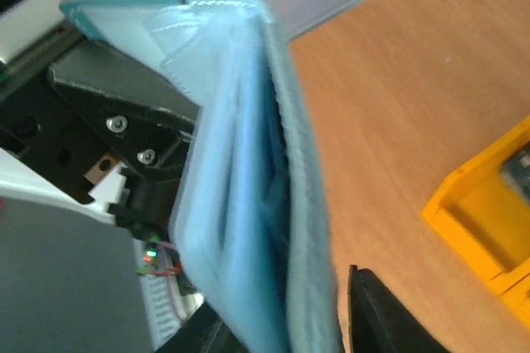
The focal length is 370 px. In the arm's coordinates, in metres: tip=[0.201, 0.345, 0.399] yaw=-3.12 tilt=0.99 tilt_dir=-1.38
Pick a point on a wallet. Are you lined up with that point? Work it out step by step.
Wallet: at (250, 228)
Where the gripper would land if it went straight down: (302, 287)
Offset right in the image ≈ 0.001 m
Offset up in the image ≈ 0.003 m
Image right, in the arm's axes = (cos(yaw), sin(yaw)) = (cos(-3.12), sin(-3.12)) = (-1.000, -0.022)
Image up, in the arm's axes = (-sin(yaw), cos(yaw)) = (0.022, -1.000)
Move = offset right × image right + offset up × image up = 0.001 × (-1.000, -0.022) + 0.003 × (0.022, -1.000) = (-0.001, -0.003) m
Goal = tip + move = (0.201, 0.345) + (-0.001, -0.003) = (0.200, 0.342) m
Distance to move = √((-0.001)² + (-0.003)²) = 0.003 m
Lined up (within 0.02 m)? 0.003 < 0.02, so yes
